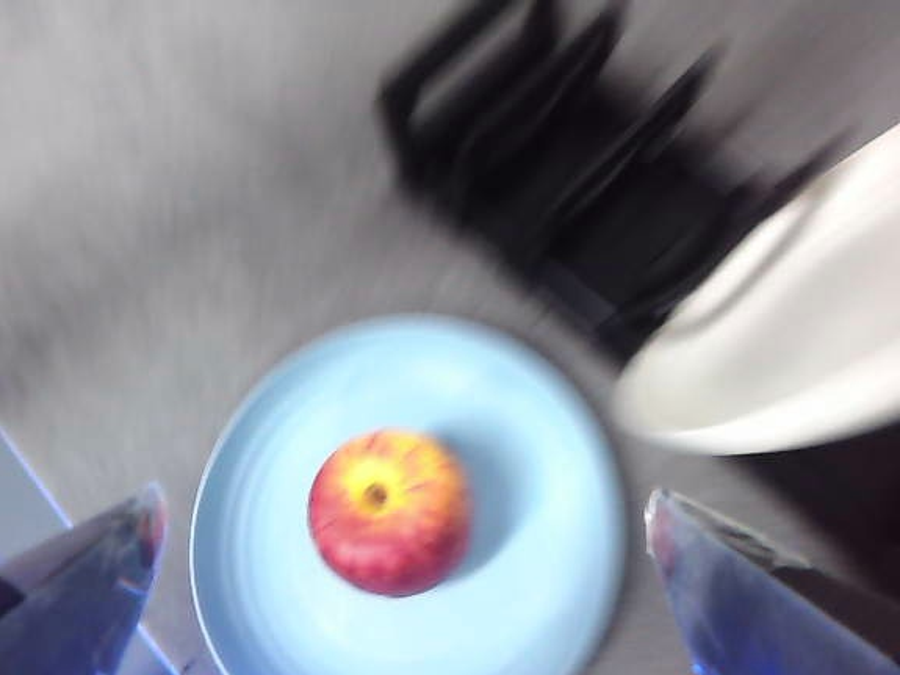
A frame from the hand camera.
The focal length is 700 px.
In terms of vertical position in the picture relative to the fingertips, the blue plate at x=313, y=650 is further down.
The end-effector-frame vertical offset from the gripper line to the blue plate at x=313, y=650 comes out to 0.169 m down.
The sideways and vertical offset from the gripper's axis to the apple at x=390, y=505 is 0.008 m left and 0.080 m down.
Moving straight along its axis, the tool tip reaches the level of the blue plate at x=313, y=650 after 0.147 m.
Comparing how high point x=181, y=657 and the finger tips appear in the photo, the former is lower.
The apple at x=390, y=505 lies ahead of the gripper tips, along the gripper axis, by 0.130 m.
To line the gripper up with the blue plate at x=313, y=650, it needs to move 0.045 m left.
